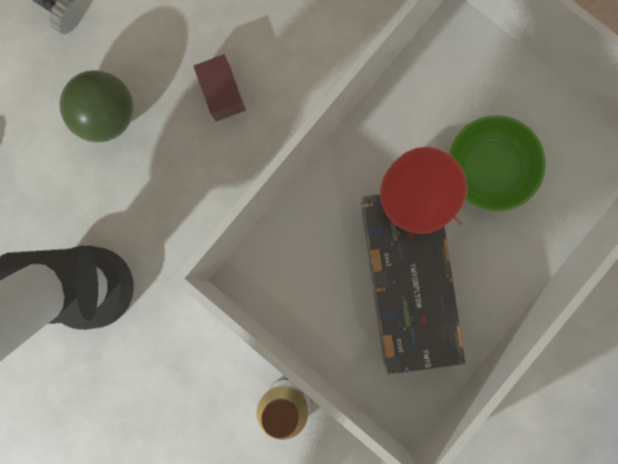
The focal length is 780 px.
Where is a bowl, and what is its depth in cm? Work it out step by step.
Pixel: (499, 161)
Opposite edges: (484, 117), (516, 206)
Span in the image = √((516 - 484)² + (206 - 117)²) = 95 px
Actual span ≈ 8.7 cm
Distance = focal length · actual span / span in the image = 780 · 8.7 / 95 = 71.4 cm
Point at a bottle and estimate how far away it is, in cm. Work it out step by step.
Pixel: (283, 410)
Opposite edges: (263, 395), (303, 428)
Span in the image = √((303 - 263)² + (428 - 395)²) = 52 px
Actual span ≈ 4.3 cm
Distance = focal length · actual span / span in the image = 780 · 4.3 / 52 = 64.5 cm
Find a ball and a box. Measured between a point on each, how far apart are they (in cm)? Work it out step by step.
Ball: pixel (96, 105), depth ≈ 69.4 cm
Box: pixel (411, 294), depth ≈ 67.2 cm
Offset across the image ≈ 32.4 cm
Depth offset = 69.4 - 67.2 = 2.2 cm
Total distance = √(offset across the image² + depth offset²) = √(32.4² + 2.2²) = 32.5 cm
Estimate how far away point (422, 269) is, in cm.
67.4
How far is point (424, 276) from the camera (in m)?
0.67
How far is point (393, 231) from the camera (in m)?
0.68
